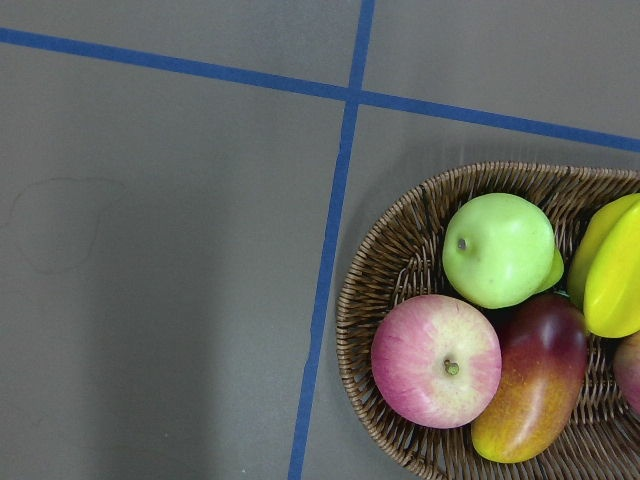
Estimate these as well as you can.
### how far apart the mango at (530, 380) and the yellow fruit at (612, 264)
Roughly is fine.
~9 cm

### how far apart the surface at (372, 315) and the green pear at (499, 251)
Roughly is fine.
~10 cm

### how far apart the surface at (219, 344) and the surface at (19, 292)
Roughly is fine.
~15 cm

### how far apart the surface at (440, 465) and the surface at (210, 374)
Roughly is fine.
~18 cm

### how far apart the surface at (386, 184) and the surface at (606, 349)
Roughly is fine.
~21 cm

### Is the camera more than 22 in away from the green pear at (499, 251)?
no

